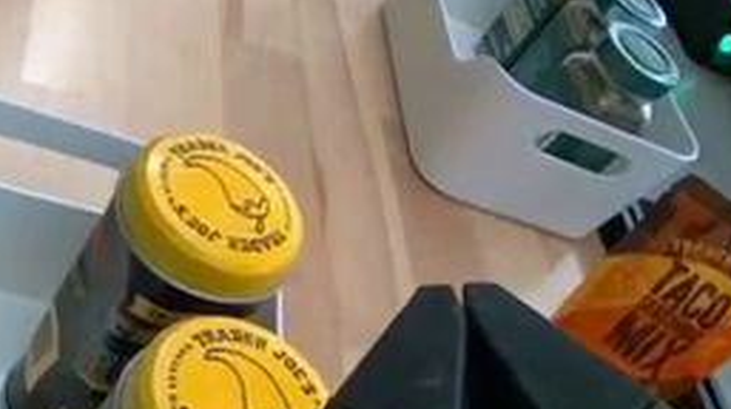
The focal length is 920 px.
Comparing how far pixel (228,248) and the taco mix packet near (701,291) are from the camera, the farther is the taco mix packet near (701,291).
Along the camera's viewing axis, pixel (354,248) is 43 cm out.
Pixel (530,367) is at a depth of 8 cm.
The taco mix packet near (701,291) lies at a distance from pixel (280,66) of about 24 cm.
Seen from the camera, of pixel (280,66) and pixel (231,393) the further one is pixel (280,66).
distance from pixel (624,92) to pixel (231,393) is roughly 32 cm
